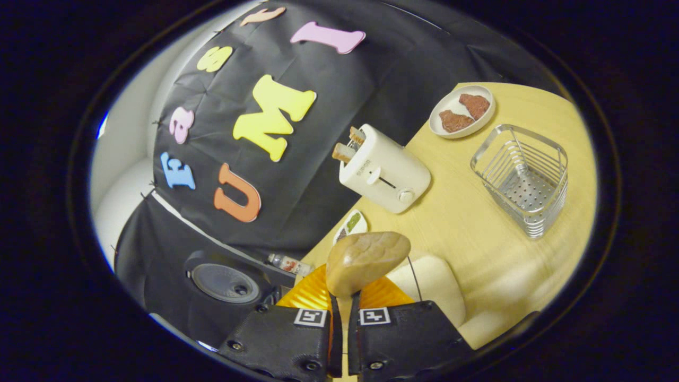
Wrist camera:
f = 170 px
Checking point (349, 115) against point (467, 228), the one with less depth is point (467, 228).
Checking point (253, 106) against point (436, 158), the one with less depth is point (436, 158).
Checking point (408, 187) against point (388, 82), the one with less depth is point (408, 187).
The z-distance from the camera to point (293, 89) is 521 millimetres.
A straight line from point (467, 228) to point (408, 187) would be 145 millimetres long.
